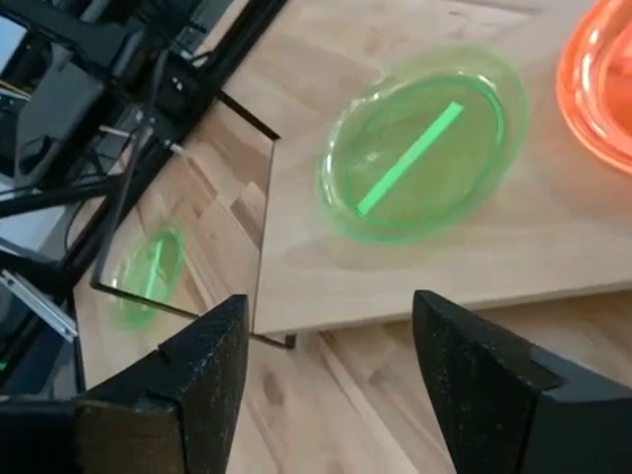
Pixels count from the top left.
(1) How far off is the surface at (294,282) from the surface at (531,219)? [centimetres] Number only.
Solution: 17.2
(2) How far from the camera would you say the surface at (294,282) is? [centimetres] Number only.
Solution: 33.9
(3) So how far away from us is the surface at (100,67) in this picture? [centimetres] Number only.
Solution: 55.6
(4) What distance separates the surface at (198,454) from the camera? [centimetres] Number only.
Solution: 6.6
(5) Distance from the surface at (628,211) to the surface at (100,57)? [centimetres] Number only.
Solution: 60.2
